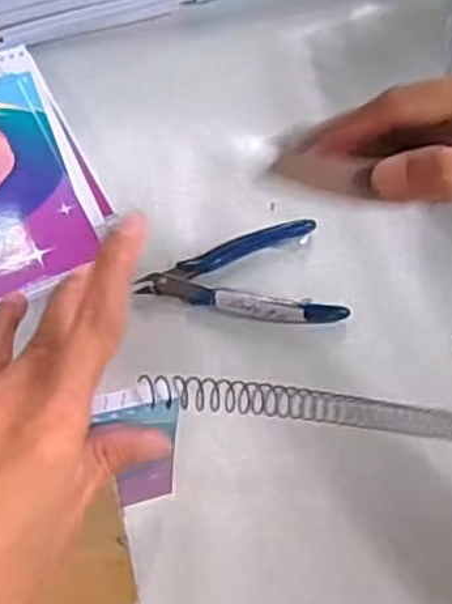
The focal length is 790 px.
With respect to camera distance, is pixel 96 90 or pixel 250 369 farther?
pixel 96 90

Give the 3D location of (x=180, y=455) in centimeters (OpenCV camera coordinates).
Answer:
(-2.5, 8.3, 42.9)

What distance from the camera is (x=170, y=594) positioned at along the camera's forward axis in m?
0.40

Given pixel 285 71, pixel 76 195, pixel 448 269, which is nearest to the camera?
pixel 76 195

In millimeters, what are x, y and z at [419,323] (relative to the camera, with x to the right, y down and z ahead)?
(117, 13, 488)

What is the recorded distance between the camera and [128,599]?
391 mm

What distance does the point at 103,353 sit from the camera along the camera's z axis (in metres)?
0.26

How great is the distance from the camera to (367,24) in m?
0.60

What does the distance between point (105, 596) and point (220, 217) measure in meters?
0.24

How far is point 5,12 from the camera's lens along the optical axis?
1.717ft

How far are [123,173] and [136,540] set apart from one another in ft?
0.79

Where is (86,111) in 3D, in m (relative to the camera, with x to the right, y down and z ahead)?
(-0.097, -0.132, 0.541)

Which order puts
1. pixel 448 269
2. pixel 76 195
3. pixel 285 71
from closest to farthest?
pixel 76 195
pixel 448 269
pixel 285 71

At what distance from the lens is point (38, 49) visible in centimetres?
56.0

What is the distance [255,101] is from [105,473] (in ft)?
1.16

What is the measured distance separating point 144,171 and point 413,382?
0.719 feet

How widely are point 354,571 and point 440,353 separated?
0.14m

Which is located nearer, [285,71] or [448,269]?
[448,269]

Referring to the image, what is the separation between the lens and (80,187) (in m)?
0.44

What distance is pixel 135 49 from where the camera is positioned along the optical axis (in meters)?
0.58

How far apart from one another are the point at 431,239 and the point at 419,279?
31 mm

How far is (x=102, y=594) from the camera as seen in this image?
1.276 feet
